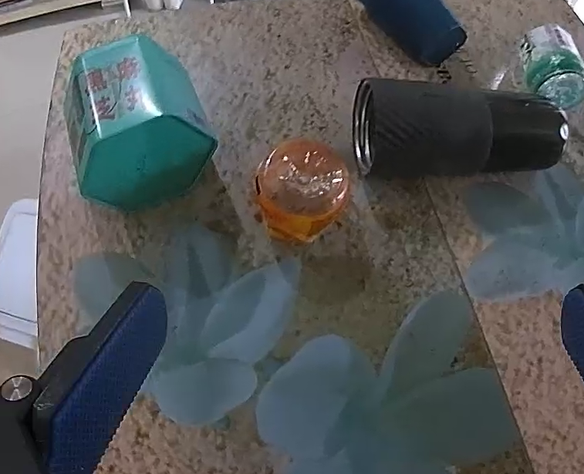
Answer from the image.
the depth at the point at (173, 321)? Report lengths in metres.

0.334

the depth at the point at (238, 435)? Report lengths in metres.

0.302

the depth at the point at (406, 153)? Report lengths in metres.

0.330

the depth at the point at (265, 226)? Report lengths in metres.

0.367

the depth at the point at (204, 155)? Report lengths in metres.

0.345

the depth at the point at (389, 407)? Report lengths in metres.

0.312

